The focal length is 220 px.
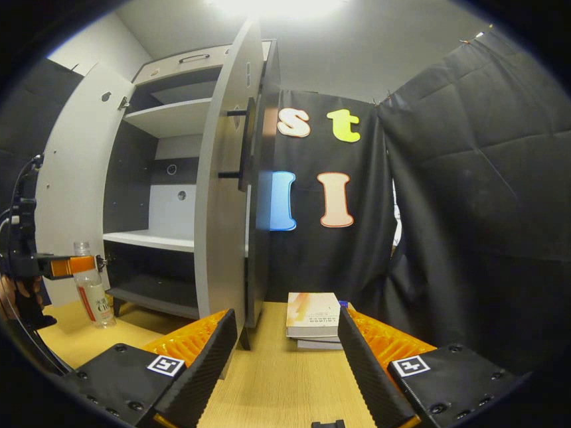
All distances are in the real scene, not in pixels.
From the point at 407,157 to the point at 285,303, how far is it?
0.943 m

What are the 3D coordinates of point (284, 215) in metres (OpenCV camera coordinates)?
(-0.004, 0.006, 0.869)

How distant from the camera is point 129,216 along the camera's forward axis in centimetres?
60.9

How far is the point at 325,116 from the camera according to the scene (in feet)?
3.479

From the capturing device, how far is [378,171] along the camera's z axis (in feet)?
3.336

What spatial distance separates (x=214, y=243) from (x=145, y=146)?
2.305ft

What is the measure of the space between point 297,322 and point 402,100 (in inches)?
48.48

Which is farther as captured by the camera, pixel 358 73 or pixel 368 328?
pixel 358 73

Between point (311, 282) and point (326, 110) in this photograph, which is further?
point (326, 110)

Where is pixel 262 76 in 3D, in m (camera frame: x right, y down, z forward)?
(-0.060, -0.405, 0.437)

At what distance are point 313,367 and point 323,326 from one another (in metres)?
0.132

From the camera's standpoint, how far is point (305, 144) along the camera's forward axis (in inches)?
39.22

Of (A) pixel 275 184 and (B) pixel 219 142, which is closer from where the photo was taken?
(B) pixel 219 142

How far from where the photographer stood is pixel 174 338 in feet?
0.289

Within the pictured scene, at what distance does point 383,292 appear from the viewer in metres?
0.911

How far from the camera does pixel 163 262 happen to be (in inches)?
27.84

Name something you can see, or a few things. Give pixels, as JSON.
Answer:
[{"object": "bottle", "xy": [93, 297]}, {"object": "table", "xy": [274, 397]}]

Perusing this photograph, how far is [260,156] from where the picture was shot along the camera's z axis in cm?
44.8
